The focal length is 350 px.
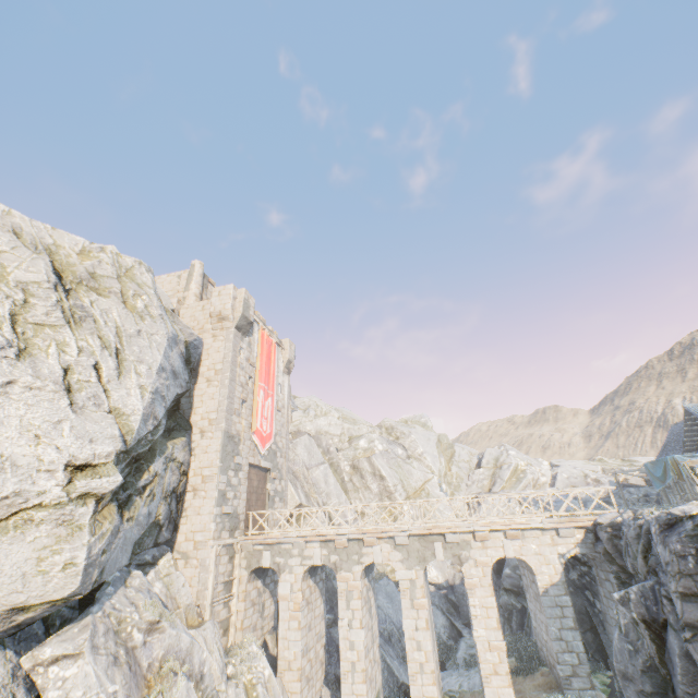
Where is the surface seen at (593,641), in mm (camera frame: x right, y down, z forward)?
(11773, 14081, 16781)

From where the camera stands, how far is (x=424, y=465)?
36.9m

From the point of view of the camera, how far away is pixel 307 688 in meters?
16.2

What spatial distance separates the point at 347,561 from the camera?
1723cm

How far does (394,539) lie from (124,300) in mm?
16754

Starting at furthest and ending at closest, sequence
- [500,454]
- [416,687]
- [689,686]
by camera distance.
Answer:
[500,454] > [416,687] > [689,686]

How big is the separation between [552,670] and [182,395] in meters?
21.4

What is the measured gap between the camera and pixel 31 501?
30.8 ft

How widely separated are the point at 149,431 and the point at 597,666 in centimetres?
2290

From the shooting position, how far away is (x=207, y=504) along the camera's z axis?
17.5m

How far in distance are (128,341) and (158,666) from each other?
11.2 m

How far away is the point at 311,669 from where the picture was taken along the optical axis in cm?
1698

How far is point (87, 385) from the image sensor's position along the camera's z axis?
11727 mm

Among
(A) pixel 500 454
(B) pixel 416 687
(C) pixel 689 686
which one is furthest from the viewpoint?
(A) pixel 500 454

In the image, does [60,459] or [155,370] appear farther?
[155,370]

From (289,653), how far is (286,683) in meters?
1.05

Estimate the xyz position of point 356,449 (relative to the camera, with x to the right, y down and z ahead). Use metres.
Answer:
(0.74, 10.59, 36.62)

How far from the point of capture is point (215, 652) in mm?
13805

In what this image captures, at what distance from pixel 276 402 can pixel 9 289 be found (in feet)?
55.8

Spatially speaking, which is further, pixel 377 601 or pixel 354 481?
pixel 354 481

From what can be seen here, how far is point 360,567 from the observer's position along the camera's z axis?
16984mm

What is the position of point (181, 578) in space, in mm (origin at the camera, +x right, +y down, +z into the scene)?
(-7282, 9985, 15180)

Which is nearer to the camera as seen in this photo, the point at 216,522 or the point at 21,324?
the point at 21,324
